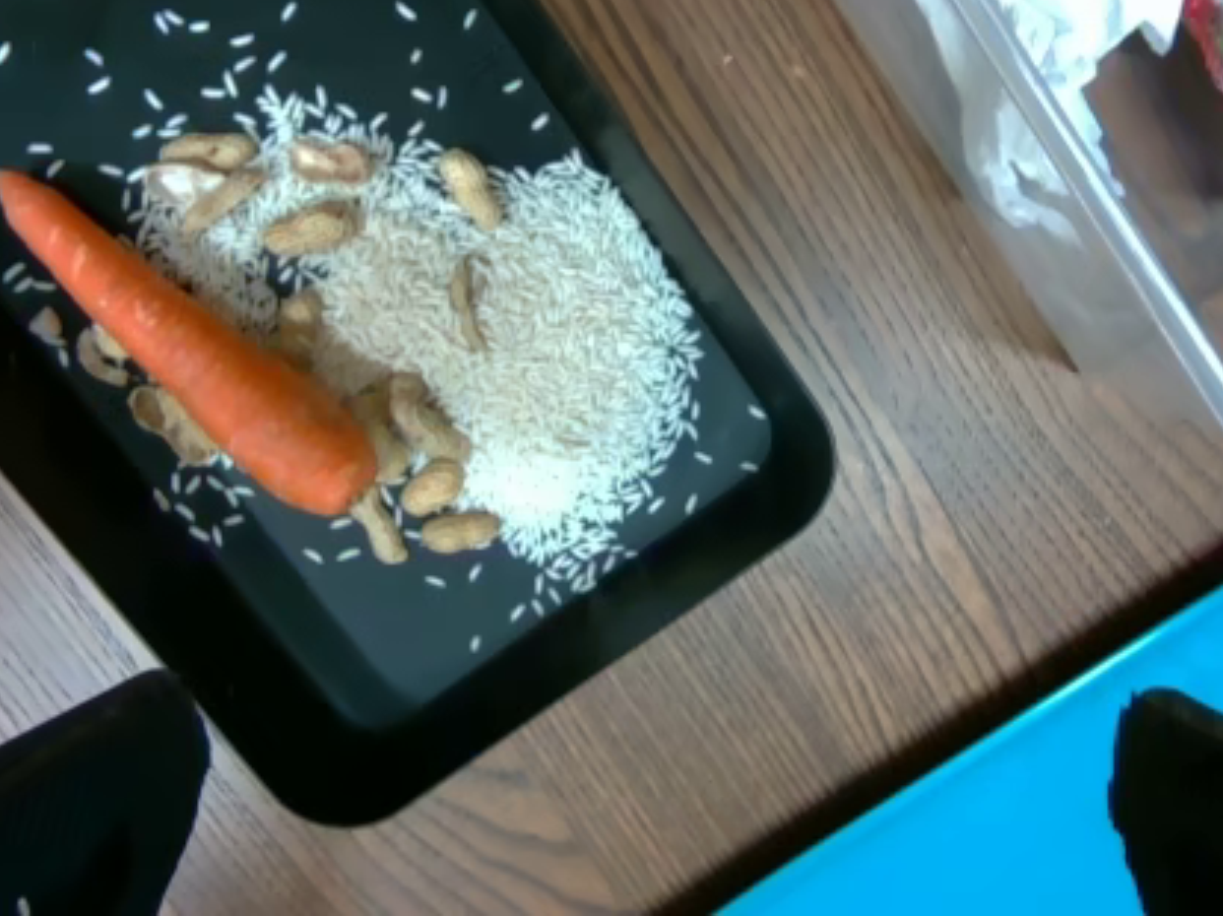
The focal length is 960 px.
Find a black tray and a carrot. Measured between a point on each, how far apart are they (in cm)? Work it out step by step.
Black tray: at (240, 619), depth ≈ 29.7 cm
Carrot: at (261, 409), depth ≈ 26.2 cm
Difference in the image plane ≈ 6.9 cm
Depth difference = 29.7 − 26.2 = 3.5 cm
Straight-line distance = √(difference in the image plane² + depth difference²) = √(6.9² + 3.5²) = 7.7 cm
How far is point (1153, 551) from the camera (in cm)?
32.1
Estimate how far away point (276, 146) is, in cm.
28.0
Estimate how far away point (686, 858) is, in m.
0.324
